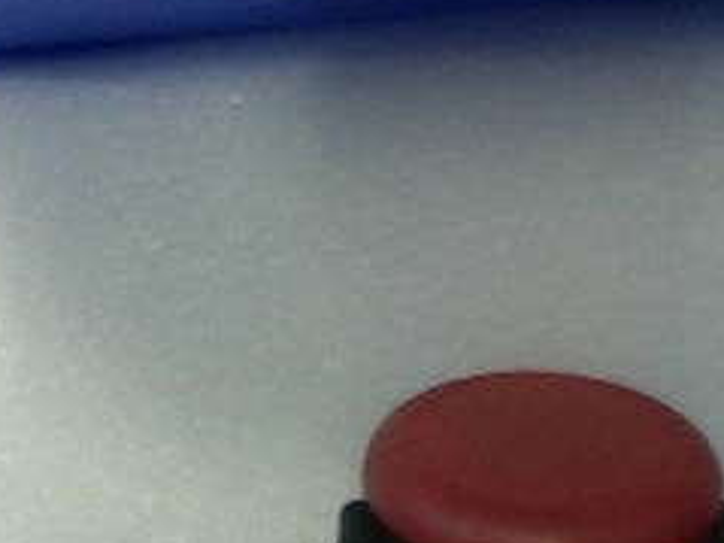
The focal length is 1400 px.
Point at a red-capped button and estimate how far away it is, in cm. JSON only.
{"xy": [534, 483], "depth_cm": 14.1}
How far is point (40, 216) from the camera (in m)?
0.164
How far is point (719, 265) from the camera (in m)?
0.167
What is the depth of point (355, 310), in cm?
16.7
